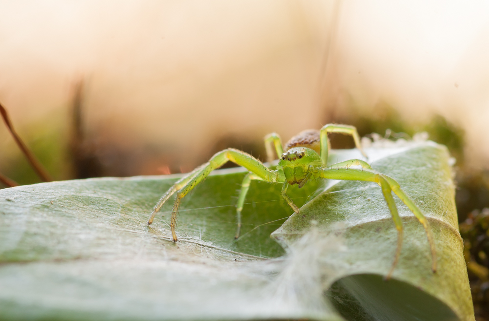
- Can you tell if the green spider is more than 3.9 centimeters away from the camera? Yes or no?
- No
- Distance of the spot at column 423, row 246 from the lens? Answer in a sentence.
- The camera is separated from the spot at column 423, row 246 by 1.8 centimeters.
- Depth reading at the spot at column 384, row 239? Answer in a sentence.
- In this image, the depth of the spot at column 384, row 239 is roughly 1.8 centimeters.
- How far away does the spot at column 368, row 259 sit from the point where this was shot? Answer in a sentence.
- The camera's distance to the spot at column 368, row 259 comes out to 1.7 centimeters.
